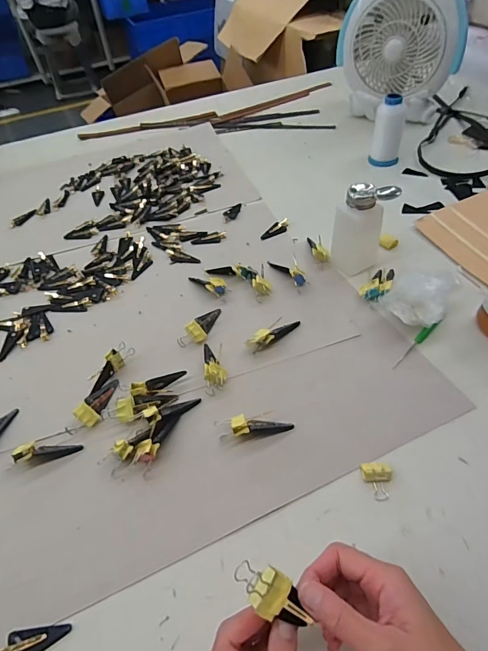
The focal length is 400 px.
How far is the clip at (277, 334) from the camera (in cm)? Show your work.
Edges: (251, 350), (300, 321)
Actual span ≈ 7.5 cm
Apparent span = sqrt((300 - 251)^2 + (350 - 321)^2) = 57 px
Depth = focal length * actual span / apparent span = 400 * 7.5 / 57 = 52.6 cm
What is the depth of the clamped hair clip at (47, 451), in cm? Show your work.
Edges: (12, 453), (82, 450)
Actual span ≈ 7.8 cm
Apparent span = sqrt((82 - 12)^2 + (453 - 450)^2) = 70 px
Depth = focal length * actual span / apparent span = 400 * 7.8 / 70 = 44.6 cm
